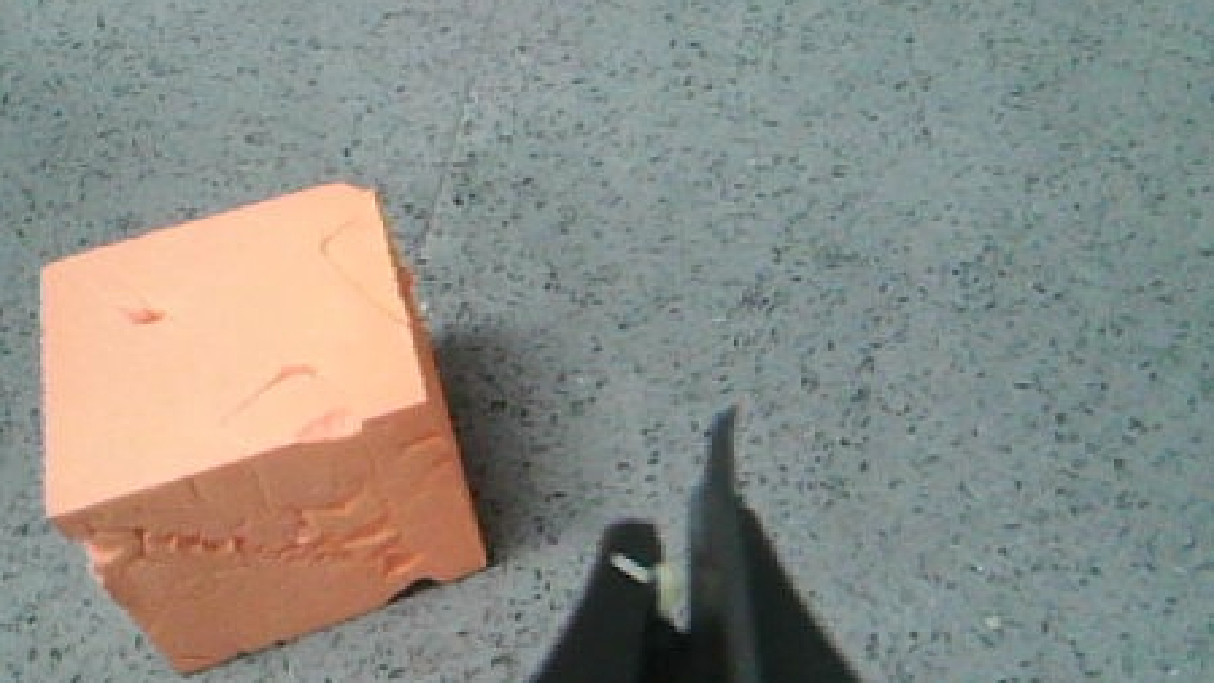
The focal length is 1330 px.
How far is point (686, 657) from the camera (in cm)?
9.8
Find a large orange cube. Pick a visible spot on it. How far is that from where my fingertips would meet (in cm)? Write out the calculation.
Where the fingertips would meet: pixel (694, 619), depth ~ 11.7 cm
Large orange cube: pixel (252, 422), depth ~ 22.5 cm
Ahead = object depth - fingertip depth = 22.5 - 11.7 = 10.8 cm
Right of the fingertips ~ -7.2 cm
Down from the fingertips ~ -0.4 cm
Total distance = sqrt(ahead**2 + right**2 + down**2) = sqrt(10.8**2 + (-7.2)**2 + (-0.4)**2) = 13.0 cm
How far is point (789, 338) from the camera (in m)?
0.30
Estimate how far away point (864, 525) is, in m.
0.27
